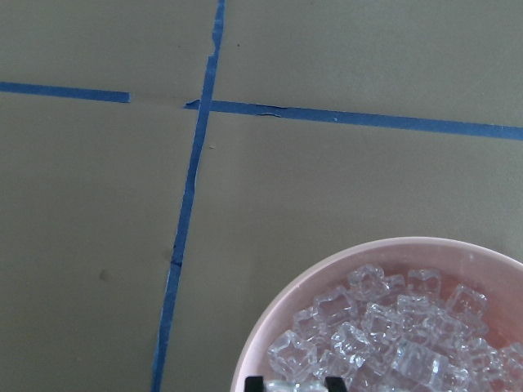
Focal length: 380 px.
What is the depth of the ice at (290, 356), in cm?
24.8
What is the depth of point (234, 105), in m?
0.332
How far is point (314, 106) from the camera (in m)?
0.322
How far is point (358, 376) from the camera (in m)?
0.244
